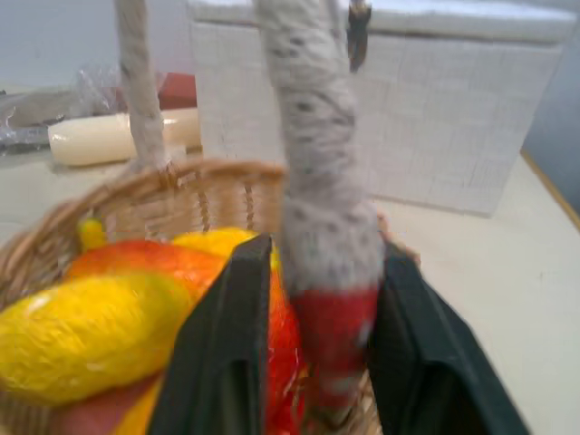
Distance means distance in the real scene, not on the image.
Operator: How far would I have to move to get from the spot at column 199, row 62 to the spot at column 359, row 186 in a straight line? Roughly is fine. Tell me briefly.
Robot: About 308 millimeters apart.
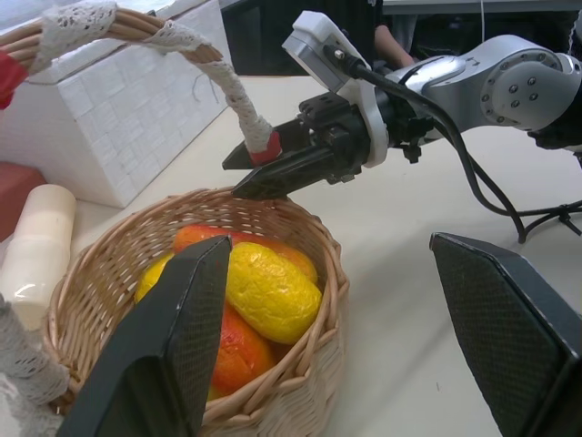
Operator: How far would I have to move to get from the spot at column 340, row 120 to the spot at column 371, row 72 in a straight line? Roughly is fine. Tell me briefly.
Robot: About 40 millimeters apart.
